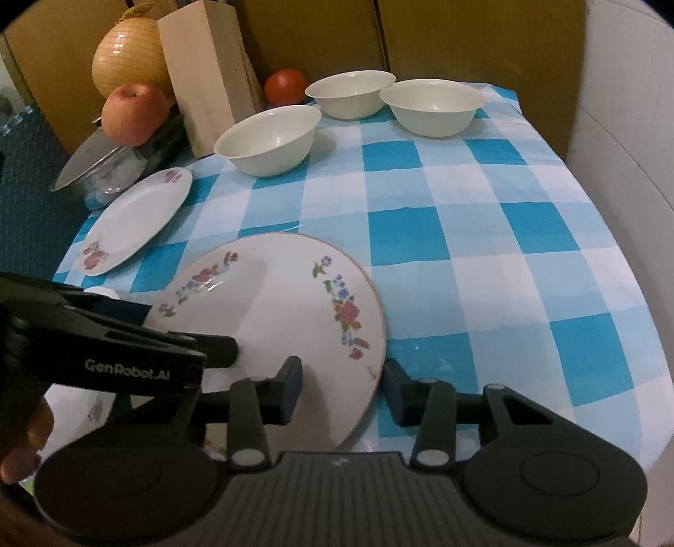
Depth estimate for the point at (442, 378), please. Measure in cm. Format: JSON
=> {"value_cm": 16.0}
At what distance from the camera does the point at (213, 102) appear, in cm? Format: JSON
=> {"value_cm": 31.6}
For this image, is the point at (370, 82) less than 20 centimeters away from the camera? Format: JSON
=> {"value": false}
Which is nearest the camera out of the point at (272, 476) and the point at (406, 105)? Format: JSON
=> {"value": "point at (272, 476)"}
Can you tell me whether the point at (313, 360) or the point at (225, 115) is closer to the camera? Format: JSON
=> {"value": "point at (313, 360)"}
